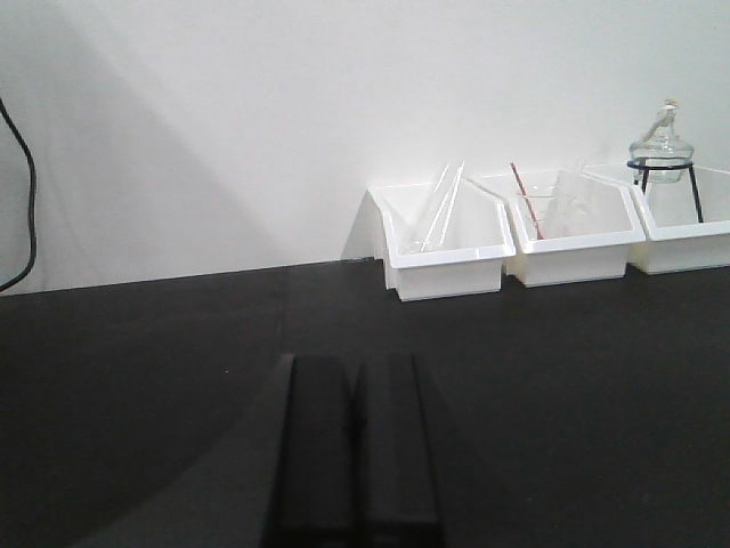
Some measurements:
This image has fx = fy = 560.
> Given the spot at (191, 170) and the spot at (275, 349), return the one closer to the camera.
The spot at (275, 349).
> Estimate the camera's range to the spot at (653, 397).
About 467 mm.
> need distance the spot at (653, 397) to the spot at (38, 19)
About 860 mm.
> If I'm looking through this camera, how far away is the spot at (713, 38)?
About 864 mm.
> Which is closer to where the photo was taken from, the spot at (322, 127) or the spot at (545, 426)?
The spot at (545, 426).
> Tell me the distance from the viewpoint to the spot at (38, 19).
About 774 mm.
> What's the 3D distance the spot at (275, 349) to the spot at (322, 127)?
About 378 mm.
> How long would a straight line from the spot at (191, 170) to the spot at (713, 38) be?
About 818 mm.
